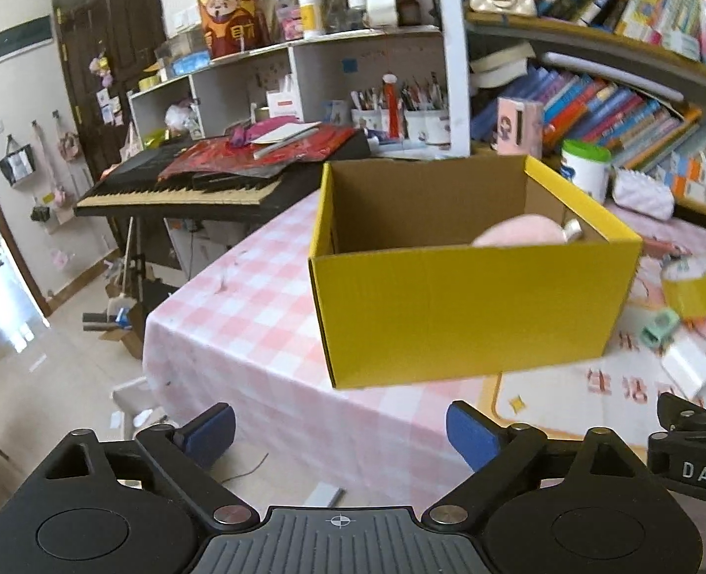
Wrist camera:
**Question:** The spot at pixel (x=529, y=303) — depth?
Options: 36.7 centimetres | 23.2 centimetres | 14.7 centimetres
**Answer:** 23.2 centimetres

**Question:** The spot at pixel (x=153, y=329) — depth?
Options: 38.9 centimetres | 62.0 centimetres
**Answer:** 38.9 centimetres

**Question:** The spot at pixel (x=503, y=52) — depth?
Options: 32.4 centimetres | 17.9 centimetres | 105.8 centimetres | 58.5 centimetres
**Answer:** 58.5 centimetres

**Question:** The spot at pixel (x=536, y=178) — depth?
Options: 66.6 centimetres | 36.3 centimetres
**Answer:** 36.3 centimetres

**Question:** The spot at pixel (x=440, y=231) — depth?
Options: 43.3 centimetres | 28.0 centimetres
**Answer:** 43.3 centimetres

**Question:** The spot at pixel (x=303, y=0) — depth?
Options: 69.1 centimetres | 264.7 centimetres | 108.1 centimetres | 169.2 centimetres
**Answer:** 69.1 centimetres

